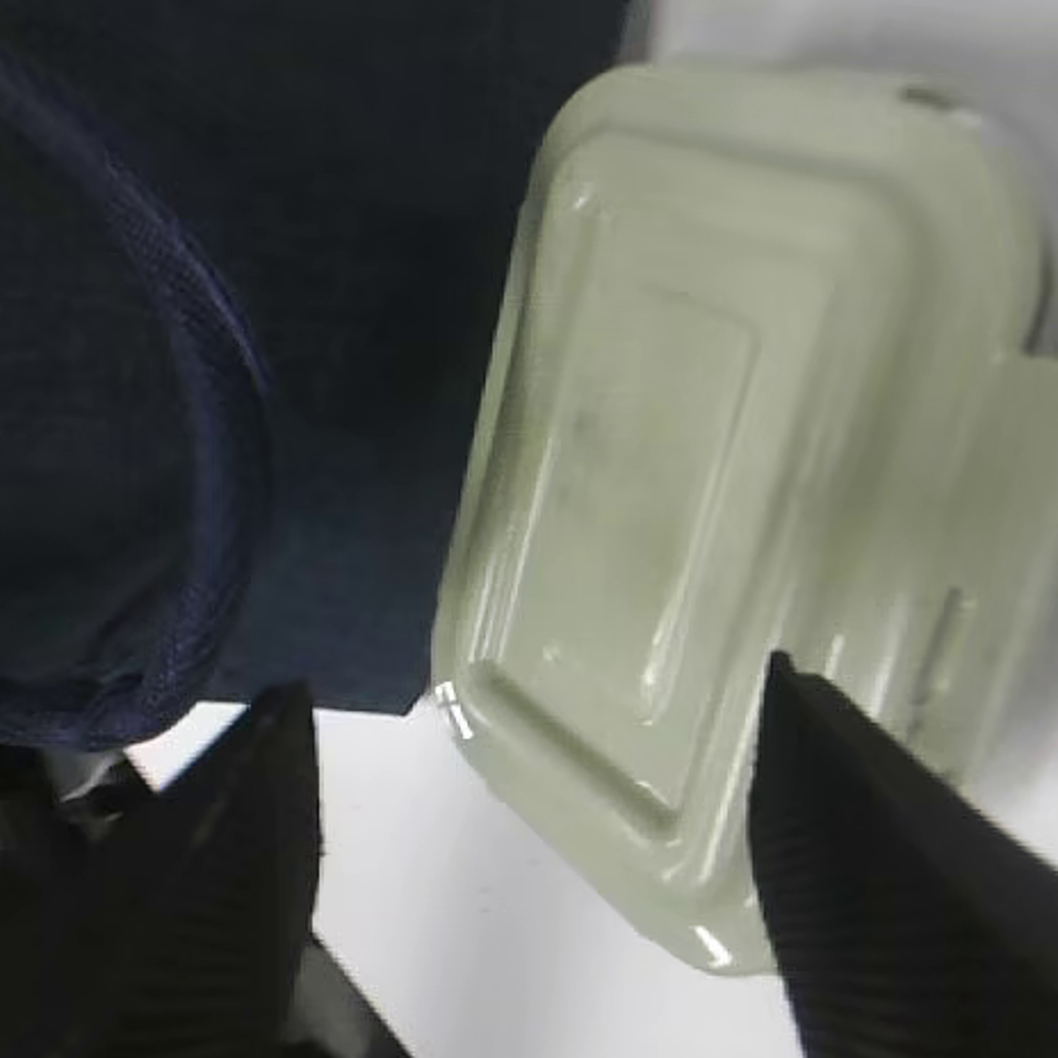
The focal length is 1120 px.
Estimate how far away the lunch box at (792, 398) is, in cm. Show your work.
Actual span ≈ 13.9 cm
Edge pixels: (673, 953), (863, 73)
Span in the image = sqrt((863 - 673)^2 + (953 - 73)^2) = 900 px
Distance = focal length * actual span / span in the image = 1120 * 13.9 / 900 = 17.3 cm
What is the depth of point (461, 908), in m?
0.326
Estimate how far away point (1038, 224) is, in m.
0.142
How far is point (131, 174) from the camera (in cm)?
17.0
